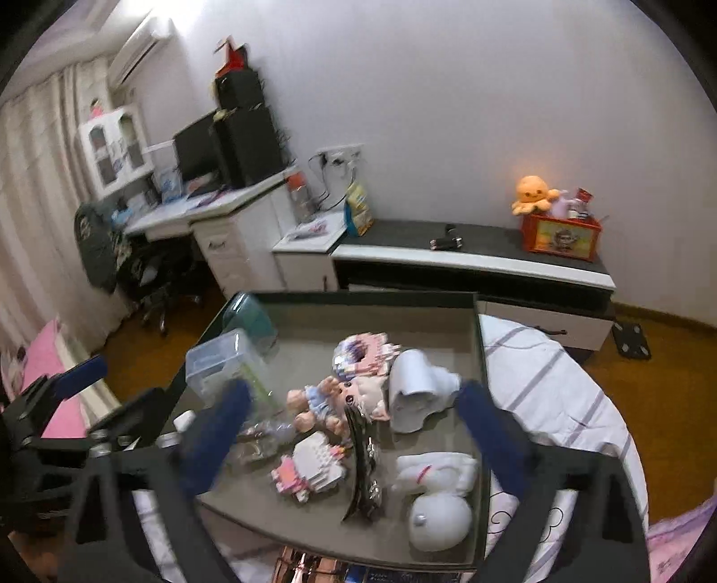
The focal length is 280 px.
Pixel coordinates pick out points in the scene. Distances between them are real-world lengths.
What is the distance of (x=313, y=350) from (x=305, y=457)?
13.6 cm

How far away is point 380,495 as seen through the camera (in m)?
0.17

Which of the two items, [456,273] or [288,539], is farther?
[456,273]

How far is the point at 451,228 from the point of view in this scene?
1.08m

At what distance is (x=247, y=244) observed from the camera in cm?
107.9

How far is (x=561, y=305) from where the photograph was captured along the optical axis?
2.748ft

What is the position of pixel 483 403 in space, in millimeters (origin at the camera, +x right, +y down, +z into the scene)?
(47, 34, 88)

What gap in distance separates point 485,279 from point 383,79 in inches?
36.86

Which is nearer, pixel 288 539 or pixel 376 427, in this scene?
pixel 288 539

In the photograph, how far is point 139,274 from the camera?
53.91 inches

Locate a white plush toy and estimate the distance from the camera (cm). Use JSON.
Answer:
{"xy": [441, 472], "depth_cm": 13.7}

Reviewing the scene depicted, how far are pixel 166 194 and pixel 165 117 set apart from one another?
64.7 centimetres

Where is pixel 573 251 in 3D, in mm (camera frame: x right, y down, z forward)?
(873, -223, 822)

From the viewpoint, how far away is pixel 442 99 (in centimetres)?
84.8

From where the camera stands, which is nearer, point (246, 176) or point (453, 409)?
point (453, 409)

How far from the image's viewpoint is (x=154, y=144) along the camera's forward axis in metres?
1.51

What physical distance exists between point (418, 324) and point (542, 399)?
14.8 centimetres

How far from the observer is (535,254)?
89.6 cm
